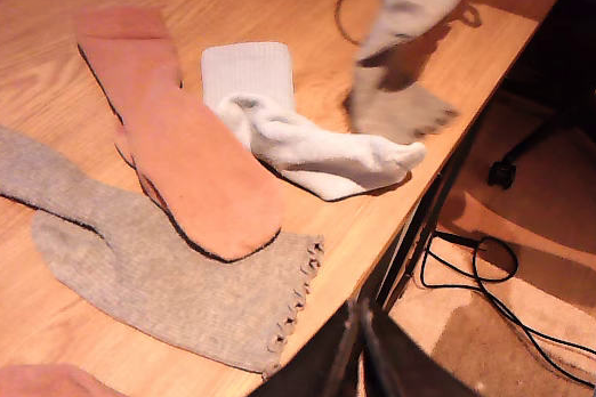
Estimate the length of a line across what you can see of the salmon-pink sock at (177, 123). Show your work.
Actual span: about 5.4 cm
Edges: (131, 156), (204, 105)
Apparent span = sqrt((204 - 131)^2 + (156 - 105)^2) = 89 px
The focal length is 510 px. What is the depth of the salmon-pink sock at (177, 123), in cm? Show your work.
Distance = focal length * actual span / apparent span = 510 * 5.4 / 89 = 30.9 cm
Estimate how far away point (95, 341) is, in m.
0.260
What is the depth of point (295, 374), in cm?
9.2
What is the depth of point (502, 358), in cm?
111.2
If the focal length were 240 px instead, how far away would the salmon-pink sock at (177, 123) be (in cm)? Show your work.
Distance = focal length * actual span / apparent span = 240 * 5.4 / 89 = 14.6 cm
